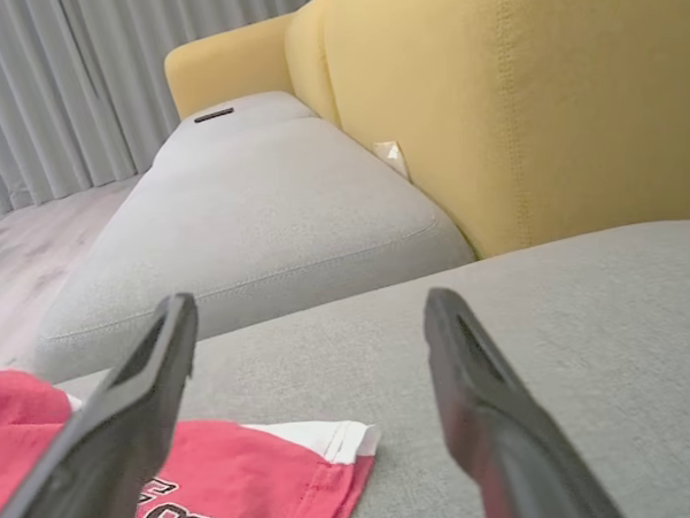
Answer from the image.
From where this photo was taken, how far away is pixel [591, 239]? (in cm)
49.5 centimetres.

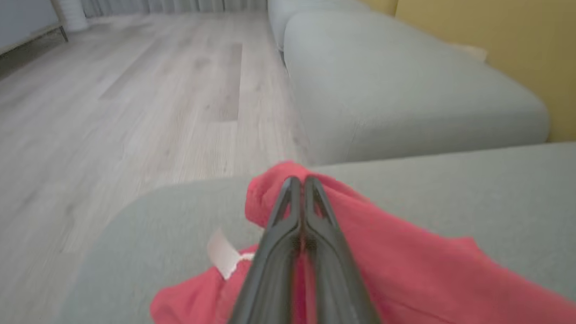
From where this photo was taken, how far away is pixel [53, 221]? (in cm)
79.5 centimetres.

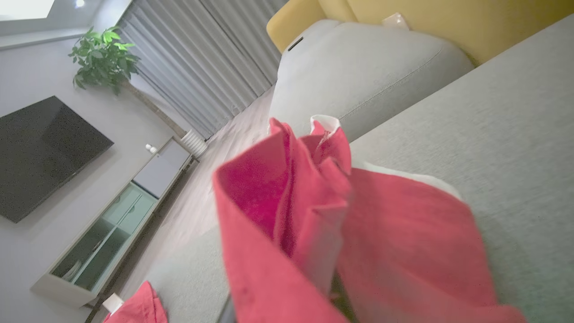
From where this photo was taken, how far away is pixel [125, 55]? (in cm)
275.3 centimetres.

